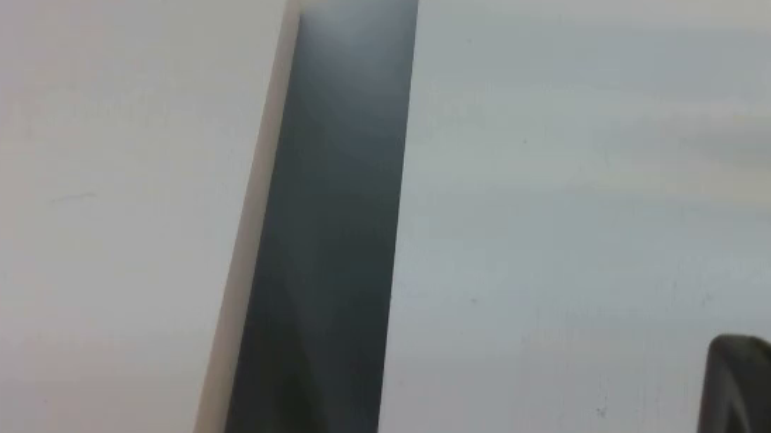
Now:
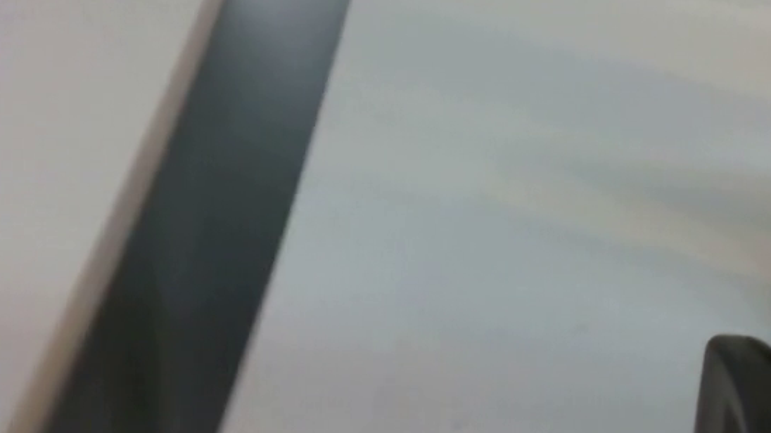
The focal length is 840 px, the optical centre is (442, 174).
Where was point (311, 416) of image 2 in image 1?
[432, 417]
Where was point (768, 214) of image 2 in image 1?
out of view
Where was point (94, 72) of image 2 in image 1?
[191, 117]
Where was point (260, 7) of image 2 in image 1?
[334, 29]
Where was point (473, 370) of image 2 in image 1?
[583, 356]
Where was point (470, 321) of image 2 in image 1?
[574, 308]
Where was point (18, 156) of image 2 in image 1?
[135, 206]
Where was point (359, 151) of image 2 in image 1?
[444, 155]
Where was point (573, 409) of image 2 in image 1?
[688, 384]
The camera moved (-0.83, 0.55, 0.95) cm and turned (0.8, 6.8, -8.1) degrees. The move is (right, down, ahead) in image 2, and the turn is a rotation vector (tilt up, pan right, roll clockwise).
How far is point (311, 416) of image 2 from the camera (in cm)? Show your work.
Match in image 1: (432, 417)
Lens distortion: small
With the camera's turn undone = (432, 417) rotated by (-0.8, -6.8, 8.1) degrees = (296, 421)
Parallax in x = 296 - 311 = -15 px
Pixels from centre = 296 - 442 = -146 px
Depth = (focal length × move right - pixels from centre × move ahead) / parallax = (840 × (-0.83) - (-146) × 0.95) / (-15) = (-697.2 - (-138.7)) / (-15) = -558.5 / (-15) = 37.2 cm
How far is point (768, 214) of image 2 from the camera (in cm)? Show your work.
Match in image 1: out of view, so can't triangulate
Depth ≈ 45.8 cm
